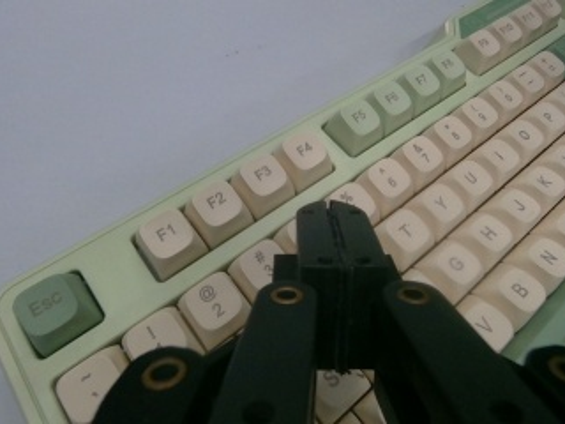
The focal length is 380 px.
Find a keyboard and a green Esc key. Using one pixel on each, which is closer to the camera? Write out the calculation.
Keyboard: pixel (489, 149), depth ~ 15.6 cm
Green Esc key: pixel (57, 311), depth ~ 10.7 cm
Compare the depths: 10.7 < 15.6
Answer: green Esc key
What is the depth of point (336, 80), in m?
0.221
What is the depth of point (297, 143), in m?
0.142
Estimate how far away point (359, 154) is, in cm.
15.6
